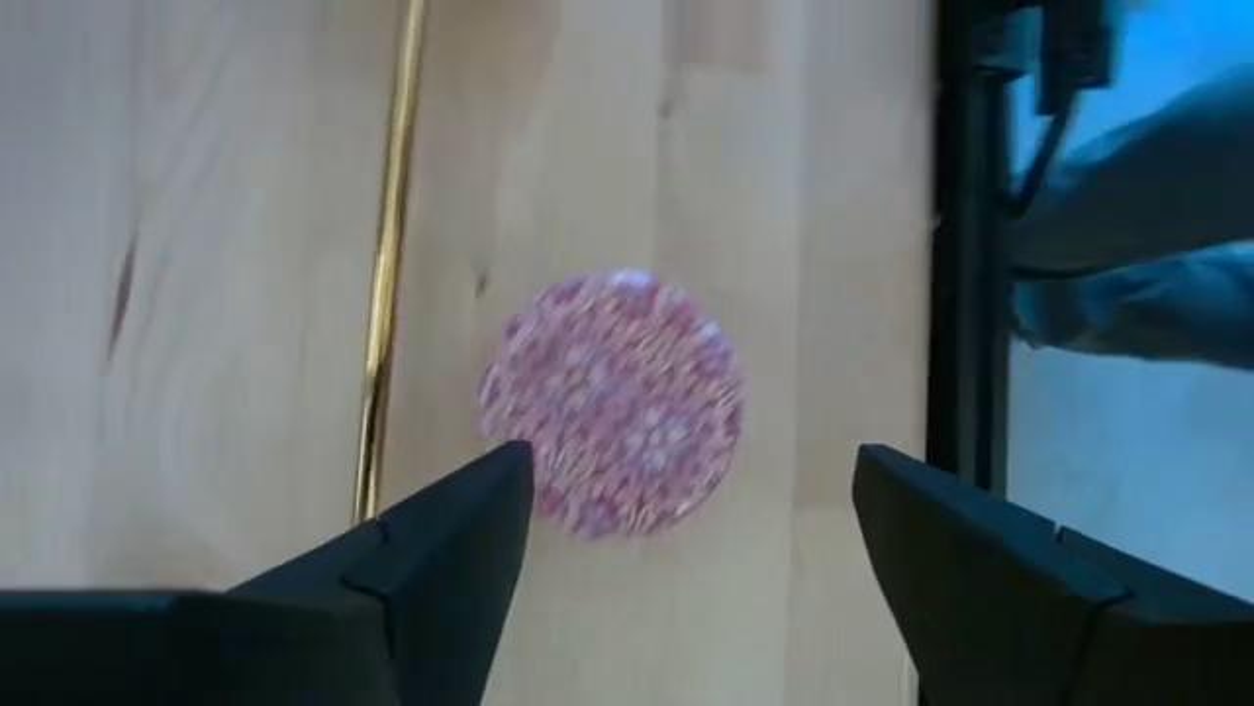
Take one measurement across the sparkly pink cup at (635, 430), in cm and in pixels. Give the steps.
True size ≈ 6.0 cm
Endpoints: (542, 293), (690, 510)
Apparent size = √((690 - 542)² + (510 - 293)²) = 263 px
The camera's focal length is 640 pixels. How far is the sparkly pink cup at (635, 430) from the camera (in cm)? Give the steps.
Depth = focal length · true size / apparent size = 640 · 6.0 / 263 = 14.6 cm
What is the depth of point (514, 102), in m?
0.18
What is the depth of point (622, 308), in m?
0.15
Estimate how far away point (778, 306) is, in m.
0.20
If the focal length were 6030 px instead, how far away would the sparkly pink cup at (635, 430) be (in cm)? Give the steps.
Depth = focal length · true size / apparent size = 6030 · 6.0 / 263 = 137.6 cm
